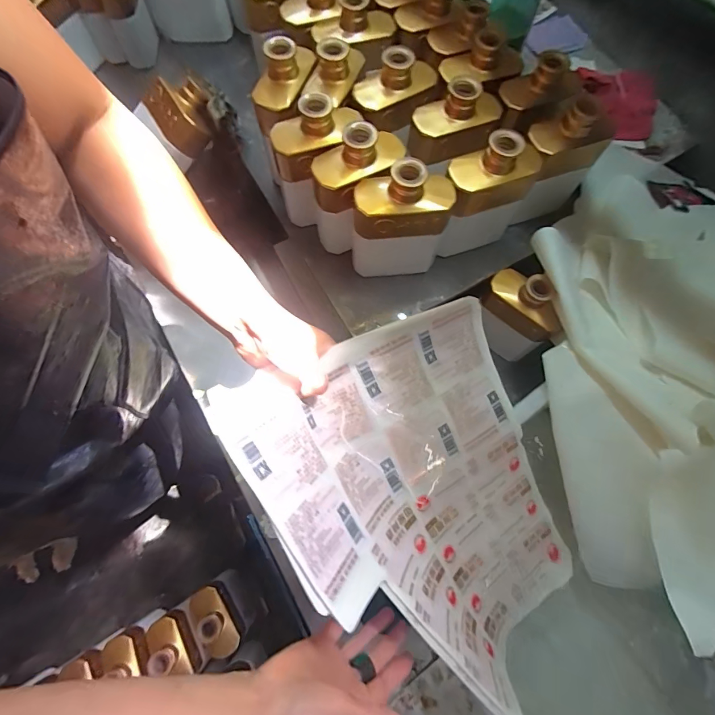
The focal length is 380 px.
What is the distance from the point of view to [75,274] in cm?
24.0

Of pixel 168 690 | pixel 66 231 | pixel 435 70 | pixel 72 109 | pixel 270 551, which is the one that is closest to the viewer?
pixel 66 231

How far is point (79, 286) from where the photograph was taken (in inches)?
9.86

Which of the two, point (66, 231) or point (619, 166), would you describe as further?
point (619, 166)

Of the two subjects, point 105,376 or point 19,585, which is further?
point 19,585

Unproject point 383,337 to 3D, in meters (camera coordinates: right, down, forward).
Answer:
(0.027, -0.021, 0.382)

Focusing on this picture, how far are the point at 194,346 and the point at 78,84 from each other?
0.458 meters

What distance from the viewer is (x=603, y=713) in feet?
1.475

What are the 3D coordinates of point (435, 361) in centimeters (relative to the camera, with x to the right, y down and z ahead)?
(8.7, 0.4, 41.6)

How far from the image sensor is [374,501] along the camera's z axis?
1.275 ft

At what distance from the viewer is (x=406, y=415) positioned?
1.335ft

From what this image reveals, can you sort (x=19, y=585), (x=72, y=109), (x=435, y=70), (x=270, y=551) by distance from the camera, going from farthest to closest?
(x=19, y=585) → (x=270, y=551) → (x=435, y=70) → (x=72, y=109)

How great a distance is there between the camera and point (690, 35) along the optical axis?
1.634 feet

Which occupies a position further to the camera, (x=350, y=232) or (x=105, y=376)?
(x=350, y=232)

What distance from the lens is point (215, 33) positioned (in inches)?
26.22

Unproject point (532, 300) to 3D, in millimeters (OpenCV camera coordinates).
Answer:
(233, -75, 496)

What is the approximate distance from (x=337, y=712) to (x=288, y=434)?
0.215 m

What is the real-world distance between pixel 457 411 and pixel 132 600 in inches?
31.95

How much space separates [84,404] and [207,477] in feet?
1.880

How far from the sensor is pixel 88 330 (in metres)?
0.276

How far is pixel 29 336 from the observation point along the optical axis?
0.223 metres

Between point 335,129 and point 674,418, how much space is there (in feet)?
1.641

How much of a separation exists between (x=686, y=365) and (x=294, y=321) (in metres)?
0.424
